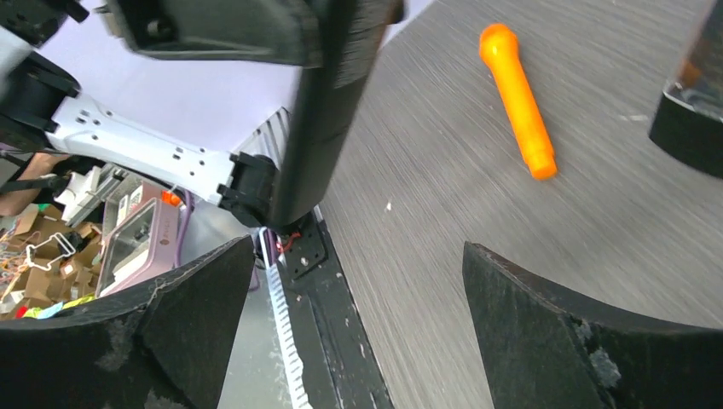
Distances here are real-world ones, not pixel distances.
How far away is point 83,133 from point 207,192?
145 mm

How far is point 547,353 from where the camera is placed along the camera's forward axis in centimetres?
8.1

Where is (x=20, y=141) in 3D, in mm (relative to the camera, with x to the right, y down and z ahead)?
(-366, -69, 390)

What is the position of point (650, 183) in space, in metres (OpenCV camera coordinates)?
(0.270, -0.021, 0.342)

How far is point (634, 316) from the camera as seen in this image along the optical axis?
3.02 inches

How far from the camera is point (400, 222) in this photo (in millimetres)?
487

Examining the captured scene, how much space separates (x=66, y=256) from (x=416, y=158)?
322.0 cm

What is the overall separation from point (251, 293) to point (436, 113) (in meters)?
0.397

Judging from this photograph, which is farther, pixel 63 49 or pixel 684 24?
pixel 63 49

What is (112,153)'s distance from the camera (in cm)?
42.1

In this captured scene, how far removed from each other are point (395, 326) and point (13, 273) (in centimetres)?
366.4

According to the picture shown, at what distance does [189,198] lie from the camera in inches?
33.33

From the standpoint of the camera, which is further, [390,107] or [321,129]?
[390,107]

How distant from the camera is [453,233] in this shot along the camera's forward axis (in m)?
0.436

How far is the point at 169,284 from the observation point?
0.304 feet

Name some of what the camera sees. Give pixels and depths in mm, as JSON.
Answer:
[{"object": "dark bar", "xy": [320, 119], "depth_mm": 142}]

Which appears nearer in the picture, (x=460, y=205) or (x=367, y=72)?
(x=367, y=72)

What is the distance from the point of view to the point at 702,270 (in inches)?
11.60
